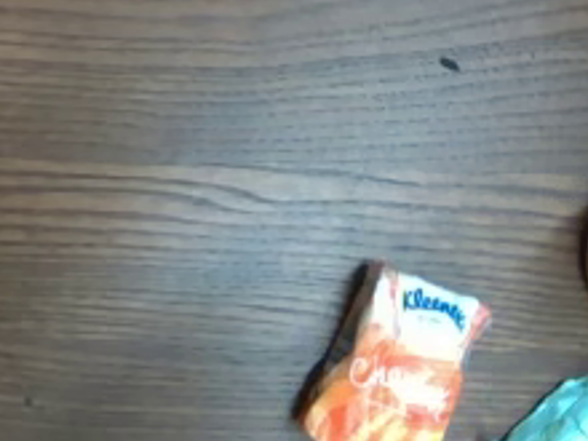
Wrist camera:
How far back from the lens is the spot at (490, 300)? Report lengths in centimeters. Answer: 37.0cm.
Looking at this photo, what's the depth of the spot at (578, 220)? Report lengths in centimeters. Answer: 37.7cm.
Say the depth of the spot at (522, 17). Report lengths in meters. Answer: 0.377m.
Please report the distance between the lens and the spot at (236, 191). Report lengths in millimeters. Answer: 356mm.
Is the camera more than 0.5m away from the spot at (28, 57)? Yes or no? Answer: No.
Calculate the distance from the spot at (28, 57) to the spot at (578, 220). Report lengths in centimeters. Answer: 23.7cm.
